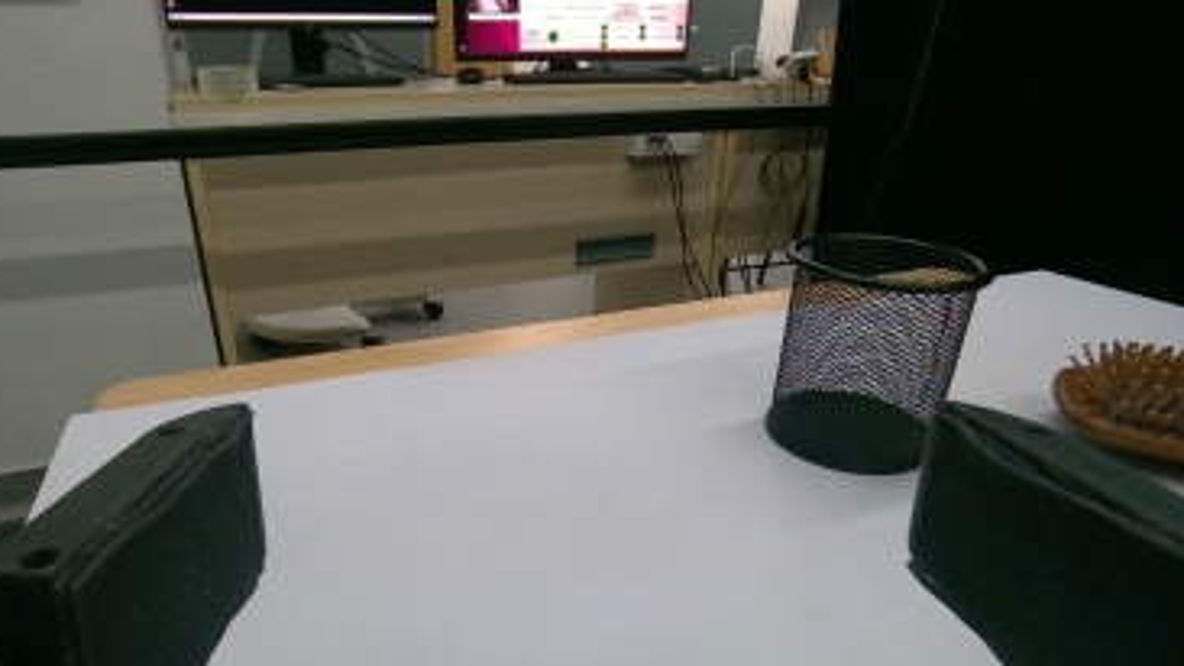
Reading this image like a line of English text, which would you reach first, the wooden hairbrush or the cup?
the cup
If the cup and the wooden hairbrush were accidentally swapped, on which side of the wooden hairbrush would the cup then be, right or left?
right
